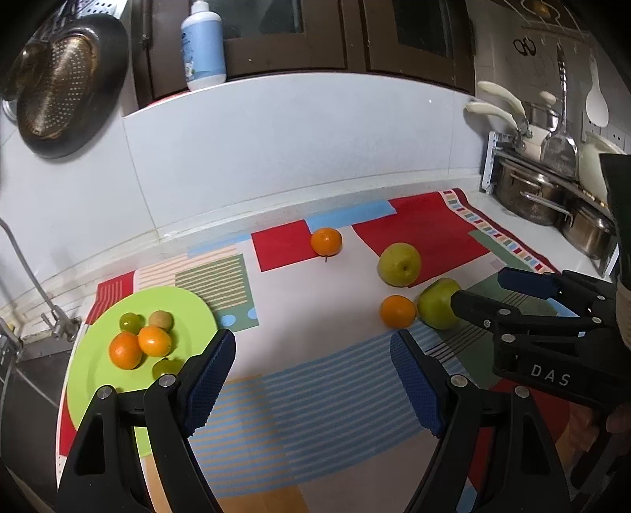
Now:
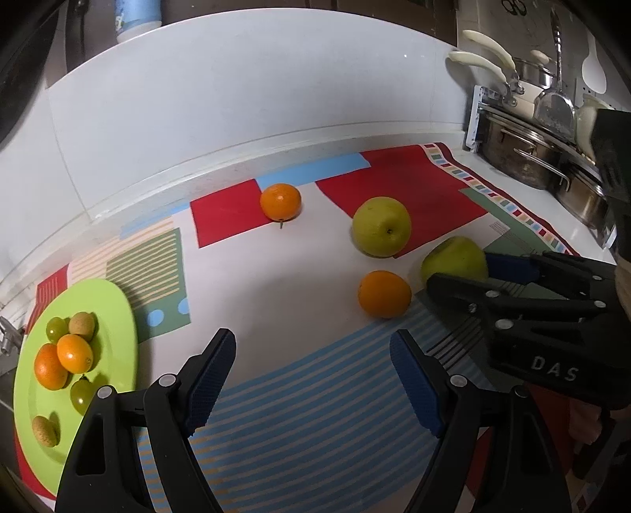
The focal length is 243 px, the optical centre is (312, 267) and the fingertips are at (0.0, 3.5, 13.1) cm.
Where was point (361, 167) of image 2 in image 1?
[389, 214]
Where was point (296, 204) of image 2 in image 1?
[338, 244]
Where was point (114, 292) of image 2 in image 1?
[193, 298]
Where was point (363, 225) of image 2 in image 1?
[385, 264]
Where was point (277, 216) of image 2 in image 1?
[323, 252]
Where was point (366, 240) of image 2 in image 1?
[388, 274]
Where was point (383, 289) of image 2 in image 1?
[397, 307]
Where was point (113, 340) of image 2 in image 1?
[191, 333]
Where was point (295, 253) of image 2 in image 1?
[336, 281]
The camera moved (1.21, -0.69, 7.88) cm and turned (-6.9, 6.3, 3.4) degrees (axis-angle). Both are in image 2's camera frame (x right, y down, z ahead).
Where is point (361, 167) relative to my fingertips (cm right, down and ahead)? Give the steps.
Same point in image 1: (389, 214)
Lens distortion: too large to triangulate
Depth by eye ≈ 31.1 cm
Right of the camera ≈ 6.8 cm
Down from the camera ≈ -13.8 cm
From the fingertips = (right, down, depth) − fingertips = (6.8, -13.8, 31.1) − (0.0, 3.5, 13.1) = (6.8, -17.3, 18.0) cm
Between the fingers? no
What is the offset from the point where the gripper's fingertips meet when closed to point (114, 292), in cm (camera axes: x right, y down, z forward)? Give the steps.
Same point in image 1: (193, 298)
Lens distortion: too large to triangulate
Depth by eye ≈ 16.2 cm
Right of the camera ≈ -17.6 cm
Down from the camera ≈ 2.2 cm
From the fingertips = (right, down, depth) − fingertips = (-17.6, 2.2, 16.2) − (0.0, 3.5, 13.1) = (-17.6, -1.3, 3.1) cm
Between the fingers? no
